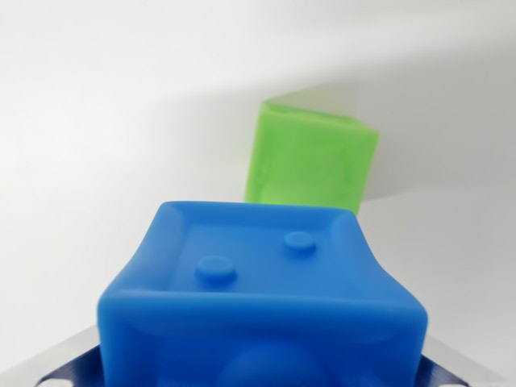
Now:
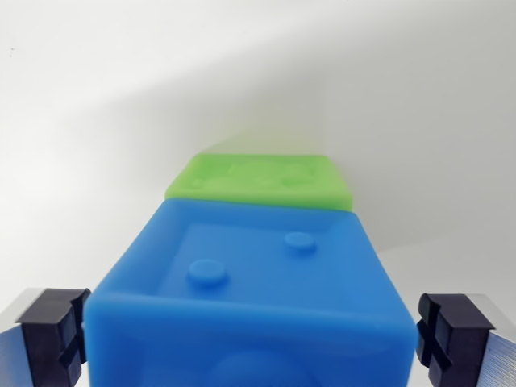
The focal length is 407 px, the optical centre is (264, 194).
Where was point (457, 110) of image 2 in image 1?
[449, 101]
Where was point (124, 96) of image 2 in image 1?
[220, 49]
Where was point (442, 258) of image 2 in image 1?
[421, 208]
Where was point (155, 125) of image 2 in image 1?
[237, 74]
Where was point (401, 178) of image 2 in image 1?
[403, 144]
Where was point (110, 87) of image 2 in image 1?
[211, 41]
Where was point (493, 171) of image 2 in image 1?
[466, 149]
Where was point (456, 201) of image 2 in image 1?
[438, 167]
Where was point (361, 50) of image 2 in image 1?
[392, 47]
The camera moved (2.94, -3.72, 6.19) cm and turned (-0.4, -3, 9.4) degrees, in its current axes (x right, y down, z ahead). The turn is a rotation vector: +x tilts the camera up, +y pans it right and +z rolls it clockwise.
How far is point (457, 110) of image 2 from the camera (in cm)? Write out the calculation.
Same point in image 1: (449, 101)
Lens distortion: small
With the camera's turn undone = (449, 101) rotated by (0.4, 3, -9.4) degrees = (457, 64)
Parallax in y = 64 - 110 = -46 px
Pixels from centre = 64 - 194 = -130 px
Depth = (focal length · move down - pixels from centre · move ahead) / parallax = (407 · (-3.72) - (-130) · 6.19) / (-46) = (-1514.04 - (-804.7)) / (-46) = -709.34 / (-46) = 15.4 cm
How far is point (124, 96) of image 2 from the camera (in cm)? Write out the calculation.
Same point in image 1: (220, 49)
Lens distortion: small
With the camera's turn undone = (220, 49) rotated by (0.4, 3, -9.4) degrees = (218, 54)
Parallax in x = 218 - 124 = 94 px
Pixels from centre = 218 - 264 = -46 px
Depth = (focal length · move right - pixels from centre · move ahead) / parallax = (407 · 2.94 - (-46) · 6.19) / 94 = (1196.58 - (-284.74)) / 94 = 1481.32 / 94 = 15.8 cm
